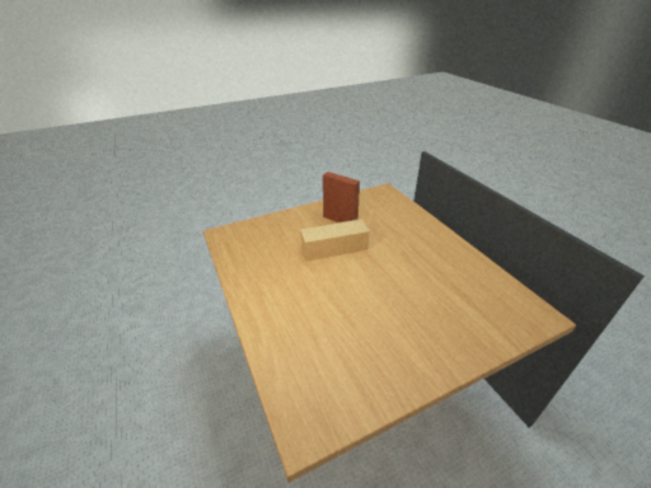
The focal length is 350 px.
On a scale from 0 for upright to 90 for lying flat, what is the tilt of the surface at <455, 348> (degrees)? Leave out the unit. 90
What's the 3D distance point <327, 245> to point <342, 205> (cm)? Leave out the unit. 20.6
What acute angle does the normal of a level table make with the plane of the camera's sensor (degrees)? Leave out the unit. 38
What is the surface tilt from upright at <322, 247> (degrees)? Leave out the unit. 0
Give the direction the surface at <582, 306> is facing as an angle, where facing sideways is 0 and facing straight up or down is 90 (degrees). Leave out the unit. 0
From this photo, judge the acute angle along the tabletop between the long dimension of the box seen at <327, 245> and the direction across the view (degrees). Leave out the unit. 15
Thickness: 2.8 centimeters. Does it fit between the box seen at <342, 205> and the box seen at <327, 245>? Yes
